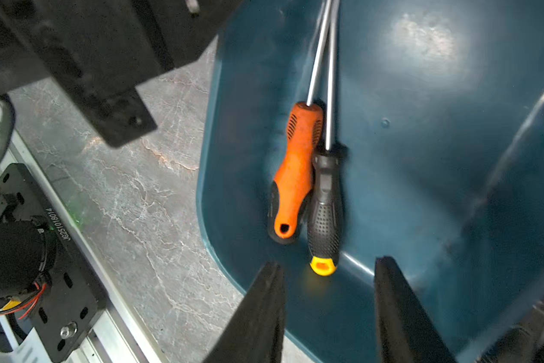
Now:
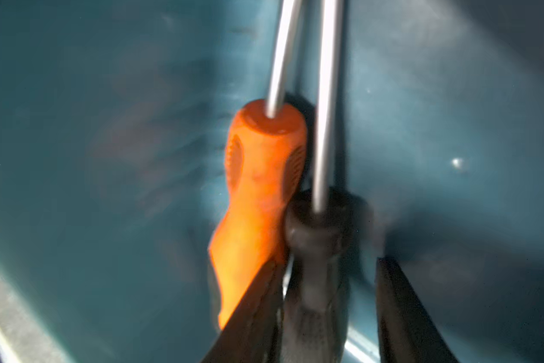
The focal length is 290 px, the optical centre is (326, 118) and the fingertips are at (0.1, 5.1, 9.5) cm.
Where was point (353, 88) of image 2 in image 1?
[341, 95]
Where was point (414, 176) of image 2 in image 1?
[364, 133]
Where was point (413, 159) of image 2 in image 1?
[363, 125]
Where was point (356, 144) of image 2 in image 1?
[343, 120]
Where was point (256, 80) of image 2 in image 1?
[300, 94]
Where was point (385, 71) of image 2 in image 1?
[349, 88]
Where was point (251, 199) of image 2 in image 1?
[299, 141]
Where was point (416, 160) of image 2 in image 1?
[364, 126]
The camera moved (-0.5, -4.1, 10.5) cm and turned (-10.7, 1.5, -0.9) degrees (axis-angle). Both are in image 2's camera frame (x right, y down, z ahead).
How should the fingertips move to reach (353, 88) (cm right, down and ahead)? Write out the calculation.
In image 1: (341, 95)
Lens distortion: small
Without the rotation = (341, 95) rotated by (10.7, -1.5, 0.9) degrees = (335, 39)
Parallax in y = 39 - 88 = -49 px
Pixels from centre = 39 - 118 = -79 px
Depth = (focal length × move down - pixels from centre × move ahead) / parallax = (290 × (-4.1) - (-79) × 10.5) / (-49) = (-1189 - (-829.5)) / (-49) = -359.5 / (-49) = 7.3 cm
Right of the camera = (x - centre x) × depth / focal length = (353 - 326) × 7.3 / 290 = 0.7 cm
Down from the camera = (y - centre y) × depth / focal length = (88 - 118) × 7.3 / 290 = -0.8 cm
From the fingertips = (right, down, depth) - fingertips = (0.7, -0.8, 7.3) - (0.1, 5.1, 9.5) = (0.6, -5.9, -2.2) cm
Between the fingers? no
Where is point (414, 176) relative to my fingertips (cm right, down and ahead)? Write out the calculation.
In image 1: (364, 133)
Lens distortion: small
Without the rotation = (364, 133) rotated by (10.7, -1.5, 0.9) degrees = (357, 79)
Parallax in y = 79 - 176 = -97 px
Pixels from centre = 79 - 118 = -39 px
Depth = (focal length × move down - pixels from centre × move ahead) / parallax = (290 × (-4.1) - (-39) × 10.5) / (-97) = (-1189 - (-409.5)) / (-97) = -779.5 / (-97) = 8.0 cm
Right of the camera = (x - centre x) × depth / focal length = (414 - 326) × 8.0 / 290 = 2.4 cm
Down from the camera = (y - centre y) × depth / focal length = (176 - 118) × 8.0 / 290 = 1.6 cm
From the fingertips = (right, down, depth) - fingertips = (2.4, 1.6, 8.0) - (0.1, 5.1, 9.5) = (2.3, -3.5, -1.5) cm
Between the fingers? no
